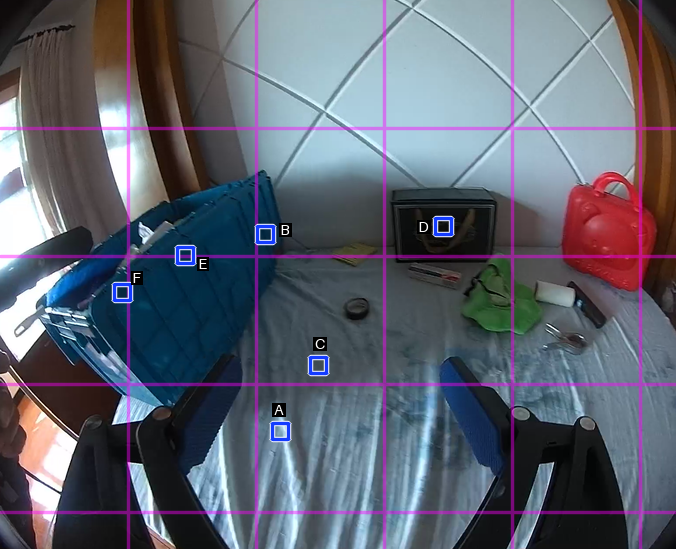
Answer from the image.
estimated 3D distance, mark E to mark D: 58 centimetres
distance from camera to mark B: 62 centimetres
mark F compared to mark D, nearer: mark F
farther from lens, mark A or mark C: mark C
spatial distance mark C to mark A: 15 centimetres
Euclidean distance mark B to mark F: 40 centimetres
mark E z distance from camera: 36 centimetres
